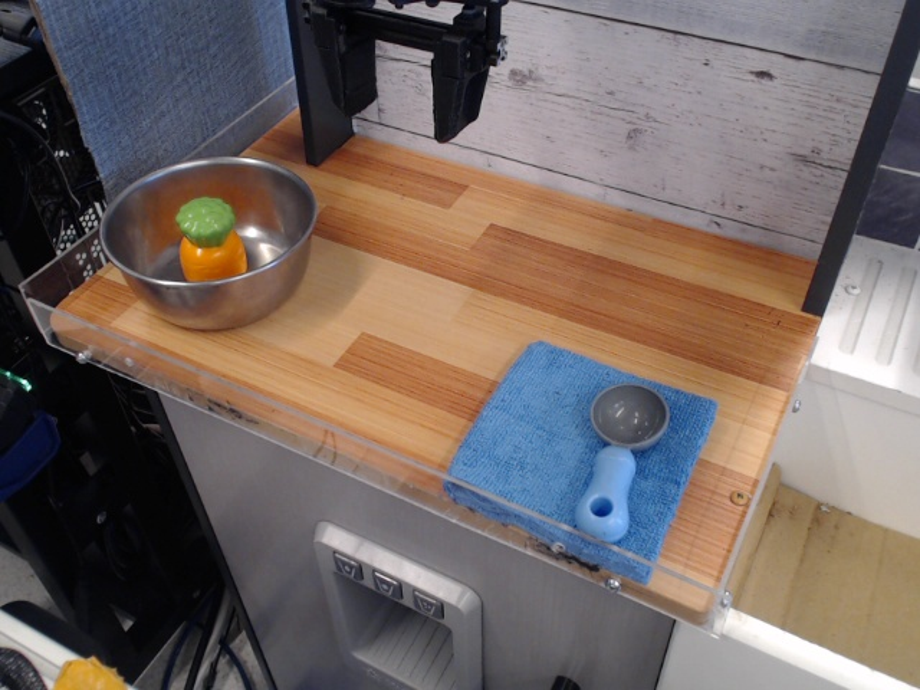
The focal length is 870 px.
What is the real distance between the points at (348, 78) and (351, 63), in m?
0.007
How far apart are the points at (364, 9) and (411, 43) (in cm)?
3.2
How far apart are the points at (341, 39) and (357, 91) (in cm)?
2.9
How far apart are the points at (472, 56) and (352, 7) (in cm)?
6.7
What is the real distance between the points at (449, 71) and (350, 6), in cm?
6.6
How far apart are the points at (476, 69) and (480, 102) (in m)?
0.024
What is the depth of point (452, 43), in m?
0.364
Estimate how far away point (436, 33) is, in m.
0.376
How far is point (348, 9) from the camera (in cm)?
39.7
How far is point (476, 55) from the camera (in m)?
0.372
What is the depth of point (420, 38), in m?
0.382
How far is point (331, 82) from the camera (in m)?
0.411
